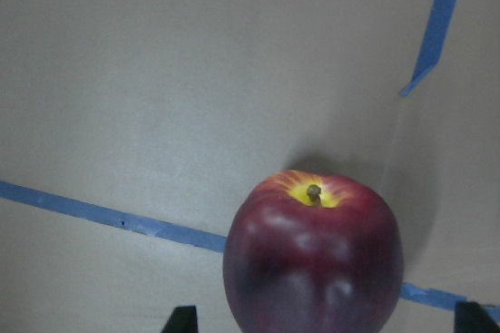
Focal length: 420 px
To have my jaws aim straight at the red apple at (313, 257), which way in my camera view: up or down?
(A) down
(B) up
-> (B) up
